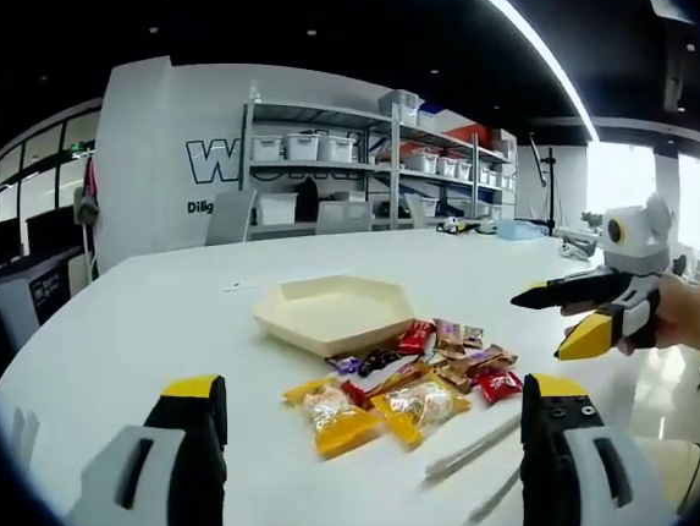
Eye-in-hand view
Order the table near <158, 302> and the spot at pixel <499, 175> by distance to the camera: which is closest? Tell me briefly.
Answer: The table near <158, 302>.
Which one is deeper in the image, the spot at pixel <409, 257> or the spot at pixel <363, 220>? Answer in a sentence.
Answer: The spot at pixel <363, 220> is the more distant one.
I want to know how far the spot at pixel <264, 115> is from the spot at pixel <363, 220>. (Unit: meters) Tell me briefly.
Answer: About 1.48 meters.
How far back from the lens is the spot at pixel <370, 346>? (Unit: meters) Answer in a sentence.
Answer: I'd estimate 0.26 meters.
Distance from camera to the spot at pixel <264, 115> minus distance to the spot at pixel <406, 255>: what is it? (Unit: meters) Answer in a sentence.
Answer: It's 1.41 meters farther away.
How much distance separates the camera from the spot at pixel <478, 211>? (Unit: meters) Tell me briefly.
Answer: 3.48 meters from the camera.
